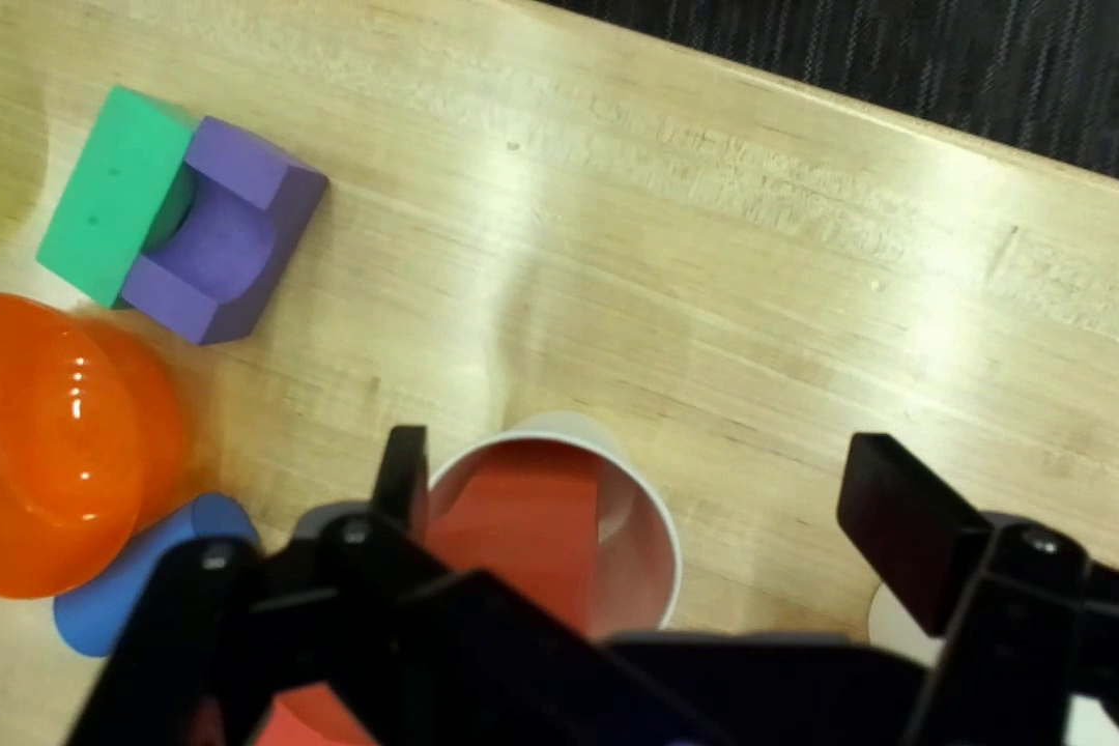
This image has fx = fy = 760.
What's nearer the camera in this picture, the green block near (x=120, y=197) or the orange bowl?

the green block

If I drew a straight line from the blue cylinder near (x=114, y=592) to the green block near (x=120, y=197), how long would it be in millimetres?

approximately 152 mm

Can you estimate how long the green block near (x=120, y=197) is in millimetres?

approximately 78 mm

